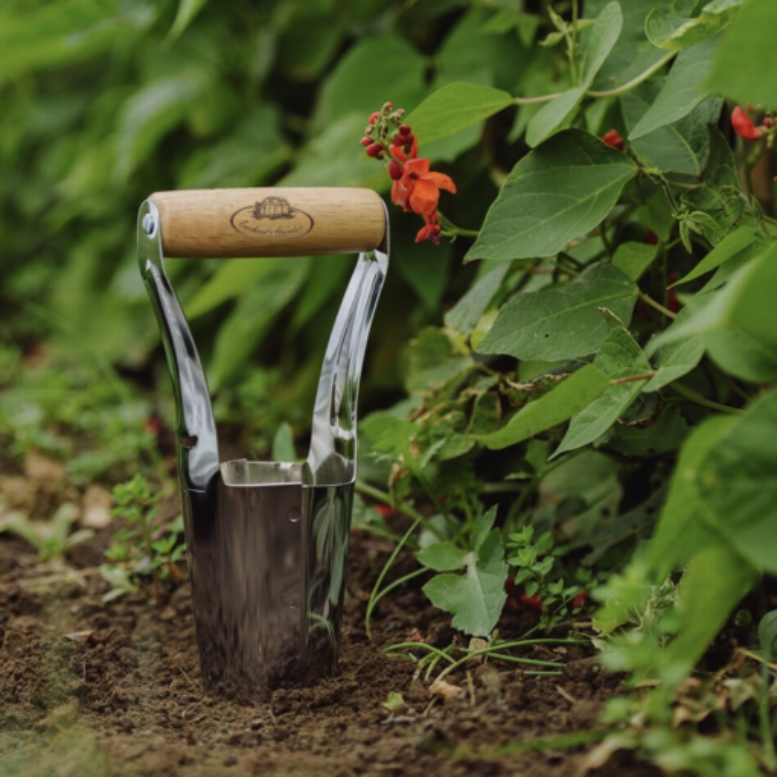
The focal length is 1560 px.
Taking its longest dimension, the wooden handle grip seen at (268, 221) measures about 10.2 cm.
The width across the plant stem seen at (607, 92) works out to 0.3 cm.
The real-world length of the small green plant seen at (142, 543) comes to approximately 7.2 cm.
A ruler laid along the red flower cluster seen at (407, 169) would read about 6.9 cm.
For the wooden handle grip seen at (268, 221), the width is 2.9 cm.
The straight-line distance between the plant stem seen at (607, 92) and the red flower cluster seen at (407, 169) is 12.7 cm.
